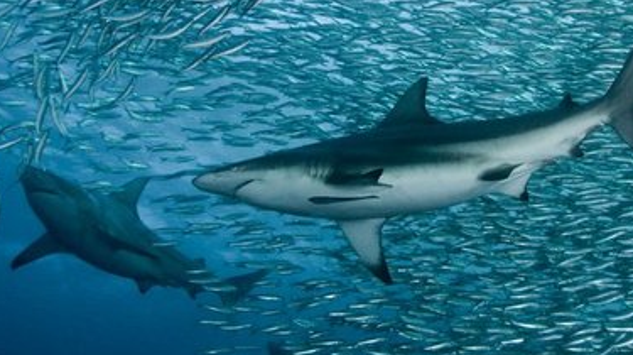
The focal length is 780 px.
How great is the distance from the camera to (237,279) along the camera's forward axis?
1038 cm

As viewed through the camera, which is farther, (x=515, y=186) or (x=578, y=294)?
(x=578, y=294)

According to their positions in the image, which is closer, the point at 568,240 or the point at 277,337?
the point at 568,240

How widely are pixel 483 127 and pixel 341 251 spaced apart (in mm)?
6249

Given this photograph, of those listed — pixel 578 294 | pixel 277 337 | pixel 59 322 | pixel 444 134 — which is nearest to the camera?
pixel 444 134

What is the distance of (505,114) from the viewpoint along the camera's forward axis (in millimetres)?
9862

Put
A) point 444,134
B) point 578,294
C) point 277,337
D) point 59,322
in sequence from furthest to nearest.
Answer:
1. point 59,322
2. point 277,337
3. point 578,294
4. point 444,134

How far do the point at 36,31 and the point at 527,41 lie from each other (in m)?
6.51

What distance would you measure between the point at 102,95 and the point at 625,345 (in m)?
12.5

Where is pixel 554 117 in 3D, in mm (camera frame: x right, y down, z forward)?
(1367, -344, 4412)

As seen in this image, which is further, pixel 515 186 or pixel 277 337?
pixel 277 337

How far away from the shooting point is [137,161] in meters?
24.9

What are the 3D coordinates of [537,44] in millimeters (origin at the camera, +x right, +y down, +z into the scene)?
(2755, -1651, 9554)

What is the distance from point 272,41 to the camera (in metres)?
11.1

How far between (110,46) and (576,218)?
19.9 ft

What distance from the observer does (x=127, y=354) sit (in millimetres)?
52912

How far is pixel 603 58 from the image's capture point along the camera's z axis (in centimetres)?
915

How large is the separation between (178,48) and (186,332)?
3820cm

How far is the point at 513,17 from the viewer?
951 centimetres

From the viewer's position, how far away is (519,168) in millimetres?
4461

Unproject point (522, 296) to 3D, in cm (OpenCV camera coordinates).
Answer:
(232, 134, 872)

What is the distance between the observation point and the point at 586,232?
926 centimetres

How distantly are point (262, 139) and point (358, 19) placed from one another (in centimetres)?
527
